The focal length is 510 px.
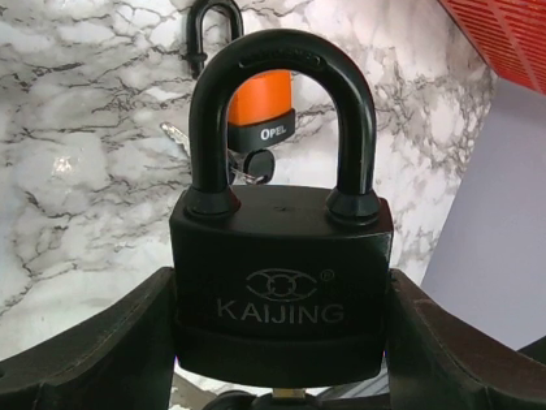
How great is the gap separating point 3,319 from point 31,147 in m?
0.082

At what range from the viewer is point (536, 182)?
25.84 inches

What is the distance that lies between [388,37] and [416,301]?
32.7cm

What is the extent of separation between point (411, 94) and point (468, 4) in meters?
0.098

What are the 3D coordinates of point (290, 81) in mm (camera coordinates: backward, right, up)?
(-303, 11, 73)

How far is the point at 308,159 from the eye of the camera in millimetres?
379

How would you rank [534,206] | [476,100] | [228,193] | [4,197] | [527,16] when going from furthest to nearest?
[534,206]
[476,100]
[527,16]
[4,197]
[228,193]

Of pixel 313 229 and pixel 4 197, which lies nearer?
pixel 313 229

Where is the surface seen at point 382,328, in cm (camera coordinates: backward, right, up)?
(-12.8, 2.8, -3.2)

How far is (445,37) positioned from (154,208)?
1.105ft

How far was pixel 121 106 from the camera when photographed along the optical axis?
0.797 feet

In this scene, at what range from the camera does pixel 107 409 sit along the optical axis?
8.8 centimetres

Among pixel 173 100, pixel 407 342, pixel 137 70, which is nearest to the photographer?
pixel 407 342

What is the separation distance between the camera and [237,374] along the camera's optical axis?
128 mm

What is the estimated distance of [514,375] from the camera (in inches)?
2.79

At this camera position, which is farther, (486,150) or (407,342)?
(486,150)

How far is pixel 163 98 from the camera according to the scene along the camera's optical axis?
0.850 feet

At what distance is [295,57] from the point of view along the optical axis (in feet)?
0.353

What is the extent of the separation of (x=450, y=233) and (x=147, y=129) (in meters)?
0.575

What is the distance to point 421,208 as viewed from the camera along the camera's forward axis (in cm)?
60.5

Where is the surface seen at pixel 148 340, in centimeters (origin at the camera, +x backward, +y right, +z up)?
(-11.0, -2.6, -2.9)

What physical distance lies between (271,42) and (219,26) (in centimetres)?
17.2

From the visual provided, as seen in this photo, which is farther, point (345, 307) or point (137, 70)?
point (137, 70)
